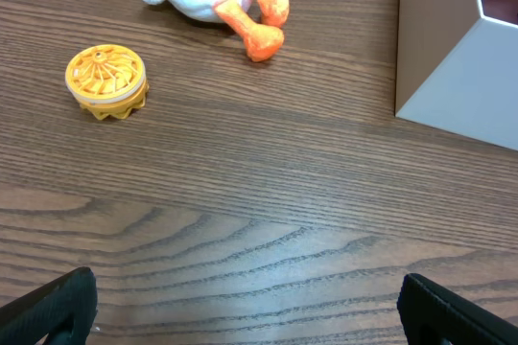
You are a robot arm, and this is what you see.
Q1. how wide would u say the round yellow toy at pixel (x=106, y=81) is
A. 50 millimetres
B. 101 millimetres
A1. A. 50 millimetres

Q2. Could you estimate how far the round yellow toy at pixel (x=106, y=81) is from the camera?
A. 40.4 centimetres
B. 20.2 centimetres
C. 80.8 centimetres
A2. B. 20.2 centimetres

